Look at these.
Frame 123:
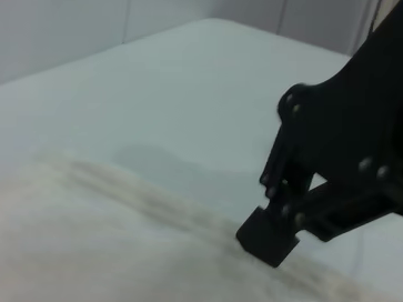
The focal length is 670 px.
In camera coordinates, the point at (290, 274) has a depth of 31.6 centimeters.
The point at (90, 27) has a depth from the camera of 55.0 centimeters.
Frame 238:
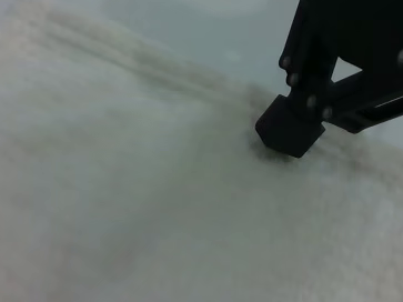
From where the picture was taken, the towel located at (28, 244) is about 23.6 centimeters away.
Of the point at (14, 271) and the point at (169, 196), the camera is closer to the point at (14, 271).
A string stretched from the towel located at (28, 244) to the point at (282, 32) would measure 19.0 centimeters.
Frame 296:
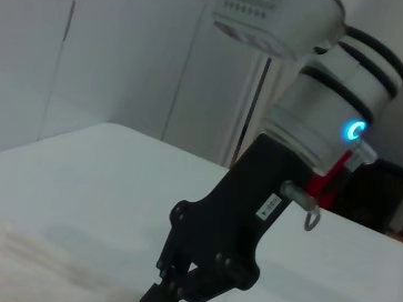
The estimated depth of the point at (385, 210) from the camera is 293.3 centimeters.
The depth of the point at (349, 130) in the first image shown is 27.0 centimeters.
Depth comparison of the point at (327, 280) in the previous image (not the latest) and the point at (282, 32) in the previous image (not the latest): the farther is the point at (282, 32) in the previous image (not the latest).
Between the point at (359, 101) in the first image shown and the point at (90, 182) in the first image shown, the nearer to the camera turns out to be the point at (359, 101) in the first image shown.
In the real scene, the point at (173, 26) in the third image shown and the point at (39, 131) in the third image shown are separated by 29.1 centimeters, point to point.
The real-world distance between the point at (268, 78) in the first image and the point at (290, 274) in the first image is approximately 28.0 centimeters.
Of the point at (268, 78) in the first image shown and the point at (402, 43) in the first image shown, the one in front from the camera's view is the point at (402, 43) in the first image shown.
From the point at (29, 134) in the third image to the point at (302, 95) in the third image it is 37.3 centimeters.
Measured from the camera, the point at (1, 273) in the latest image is 45.1 centimeters away.
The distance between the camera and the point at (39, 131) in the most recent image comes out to 71.5 centimeters.
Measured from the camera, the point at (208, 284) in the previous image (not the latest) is 23.8 centimeters away.
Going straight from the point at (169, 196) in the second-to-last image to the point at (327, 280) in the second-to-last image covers 6.6 centimeters.
